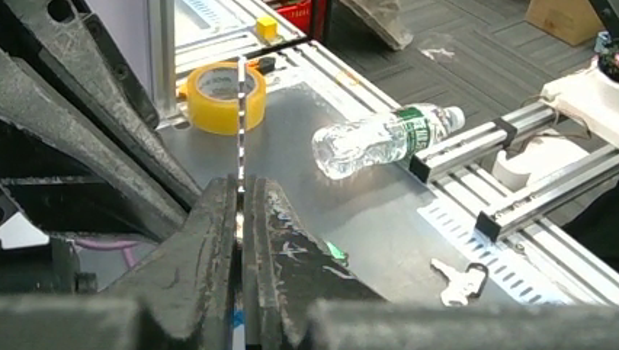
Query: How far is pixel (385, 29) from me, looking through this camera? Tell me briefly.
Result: Maybe 245.7 cm.
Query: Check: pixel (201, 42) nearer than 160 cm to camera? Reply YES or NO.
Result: YES.
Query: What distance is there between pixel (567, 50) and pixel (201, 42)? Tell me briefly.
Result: Best guess: 219.1 cm.
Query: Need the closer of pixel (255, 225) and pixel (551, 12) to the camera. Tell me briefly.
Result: Pixel (255, 225), I think.
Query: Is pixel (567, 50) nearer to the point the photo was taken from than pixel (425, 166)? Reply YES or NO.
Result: NO.
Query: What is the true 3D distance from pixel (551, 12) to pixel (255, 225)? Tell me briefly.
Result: Somewhere around 300.4 cm.
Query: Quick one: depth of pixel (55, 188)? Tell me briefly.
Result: 19.0 cm, roughly.
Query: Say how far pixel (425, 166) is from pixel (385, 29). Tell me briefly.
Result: Around 177.4 cm, point to point.
